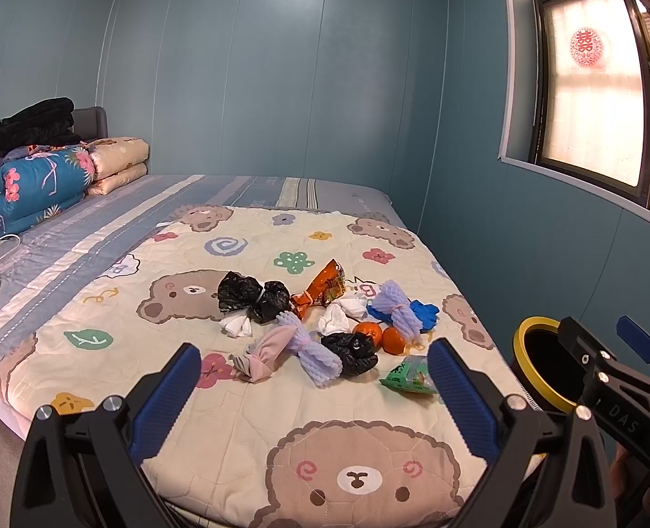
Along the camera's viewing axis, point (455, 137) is one hundred forty-two centimetres out.
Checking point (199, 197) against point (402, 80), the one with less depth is point (199, 197).
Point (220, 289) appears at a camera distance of forty-six centimetres.
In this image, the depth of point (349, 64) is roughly one hundred forty-nine centimetres.
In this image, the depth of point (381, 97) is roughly one hundred fifty-eight centimetres.
